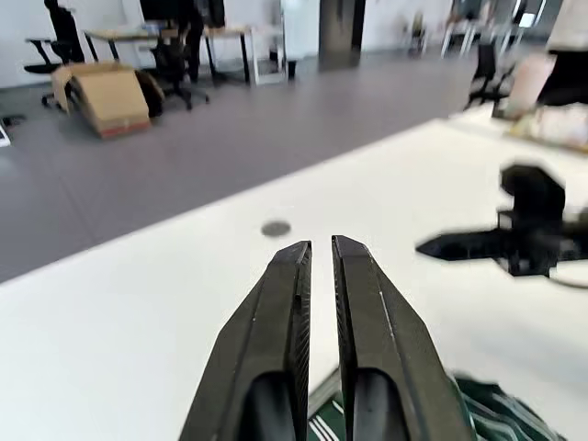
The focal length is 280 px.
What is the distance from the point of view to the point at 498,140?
88.5 cm

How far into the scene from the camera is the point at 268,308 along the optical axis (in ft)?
0.209

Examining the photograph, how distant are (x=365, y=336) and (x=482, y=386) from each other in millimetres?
314

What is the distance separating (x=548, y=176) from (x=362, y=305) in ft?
0.902

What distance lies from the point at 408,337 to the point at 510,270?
0.266m

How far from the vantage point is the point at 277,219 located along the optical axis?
51.5 cm

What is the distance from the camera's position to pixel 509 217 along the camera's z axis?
0.261 m

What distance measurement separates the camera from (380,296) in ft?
0.214

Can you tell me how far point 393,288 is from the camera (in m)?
0.068

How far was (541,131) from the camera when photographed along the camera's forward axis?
0.812m

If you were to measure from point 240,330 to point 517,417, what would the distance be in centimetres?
32.6

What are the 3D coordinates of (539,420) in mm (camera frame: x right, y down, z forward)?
(225, 174, 259)

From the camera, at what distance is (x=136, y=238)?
1.495 feet

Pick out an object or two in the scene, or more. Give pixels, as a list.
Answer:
- T-shirt (478, 408)

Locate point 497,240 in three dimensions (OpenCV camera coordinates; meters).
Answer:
(0.180, 0.003, 0.258)
